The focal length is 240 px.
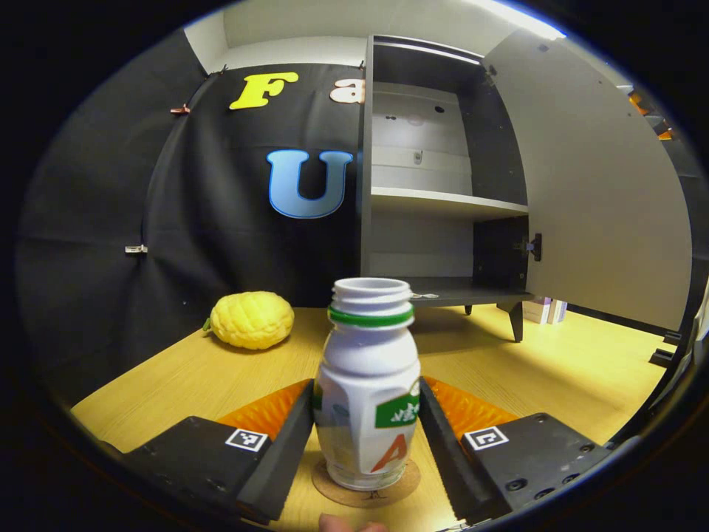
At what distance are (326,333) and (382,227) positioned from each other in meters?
0.336

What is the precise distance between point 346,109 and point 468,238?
2.362 feet

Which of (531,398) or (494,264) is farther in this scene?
(494,264)

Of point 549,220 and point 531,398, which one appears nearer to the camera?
point 531,398

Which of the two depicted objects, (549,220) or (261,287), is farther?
(261,287)

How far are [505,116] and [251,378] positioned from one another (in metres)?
0.821

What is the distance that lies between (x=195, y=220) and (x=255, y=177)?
275 mm

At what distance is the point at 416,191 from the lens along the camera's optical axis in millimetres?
353

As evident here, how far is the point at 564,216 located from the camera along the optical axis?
0.883 ft

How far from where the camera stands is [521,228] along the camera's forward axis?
403 mm

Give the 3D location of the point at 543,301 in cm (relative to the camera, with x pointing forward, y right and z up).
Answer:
(49.9, 52.5, -11.1)

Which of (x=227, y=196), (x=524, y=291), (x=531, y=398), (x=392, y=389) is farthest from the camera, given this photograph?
(x=227, y=196)

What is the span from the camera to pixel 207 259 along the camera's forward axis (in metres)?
0.706

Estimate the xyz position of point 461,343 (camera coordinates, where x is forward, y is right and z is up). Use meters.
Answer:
(0.450, 0.232, -0.191)

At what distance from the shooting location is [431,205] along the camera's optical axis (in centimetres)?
41.1

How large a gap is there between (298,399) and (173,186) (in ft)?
3.094

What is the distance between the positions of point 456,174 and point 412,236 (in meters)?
0.264

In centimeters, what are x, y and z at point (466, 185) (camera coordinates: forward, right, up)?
(61.2, 33.2, 27.7)

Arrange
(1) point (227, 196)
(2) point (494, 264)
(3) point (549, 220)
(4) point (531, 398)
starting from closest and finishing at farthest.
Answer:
1. (4) point (531, 398)
2. (3) point (549, 220)
3. (2) point (494, 264)
4. (1) point (227, 196)

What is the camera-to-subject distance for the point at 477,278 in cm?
57.4

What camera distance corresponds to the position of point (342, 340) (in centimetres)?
10.2

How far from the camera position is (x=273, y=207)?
2.391ft

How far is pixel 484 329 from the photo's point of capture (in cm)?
51.7
